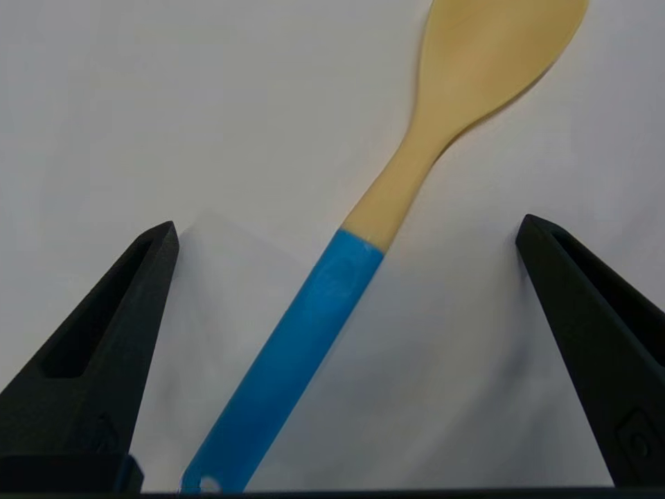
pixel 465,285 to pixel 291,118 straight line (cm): 6.9
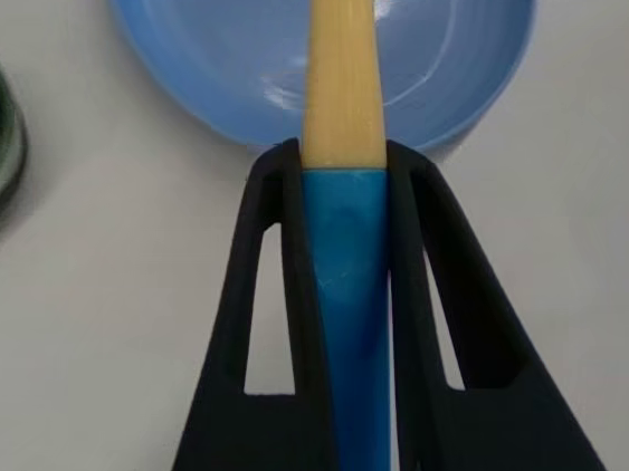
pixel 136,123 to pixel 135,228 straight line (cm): 4.7
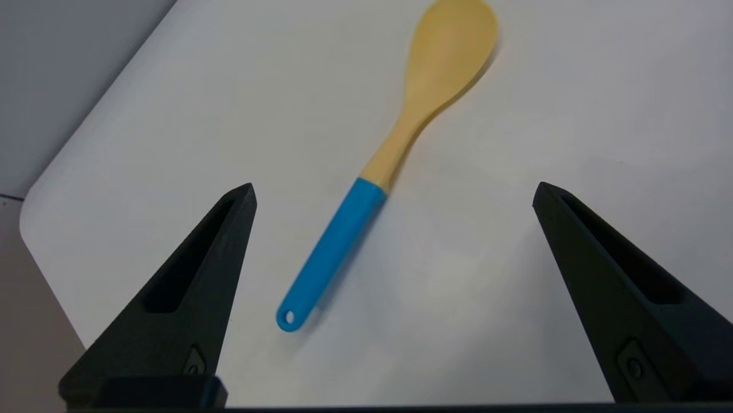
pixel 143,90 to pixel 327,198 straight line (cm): 17.1
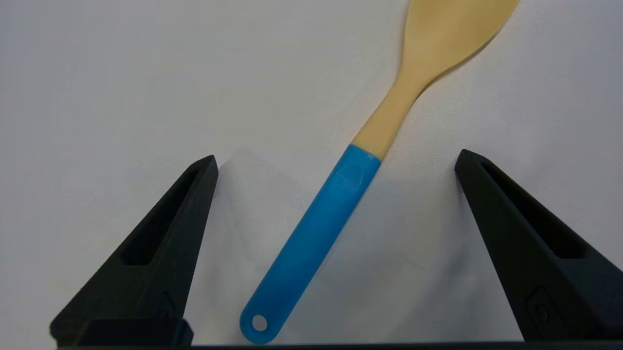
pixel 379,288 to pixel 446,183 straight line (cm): 4.6
